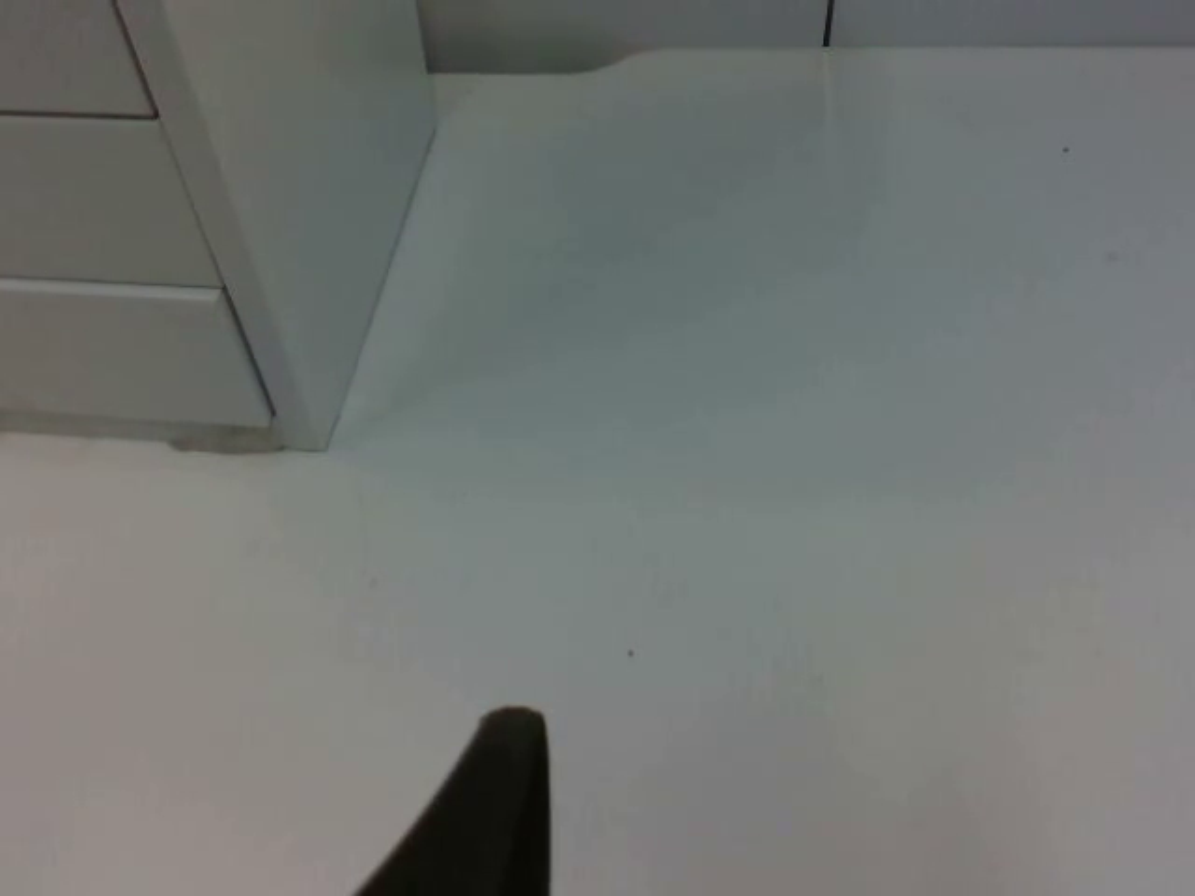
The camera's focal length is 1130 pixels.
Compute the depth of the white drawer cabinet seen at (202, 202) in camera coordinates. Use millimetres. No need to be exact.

413 mm

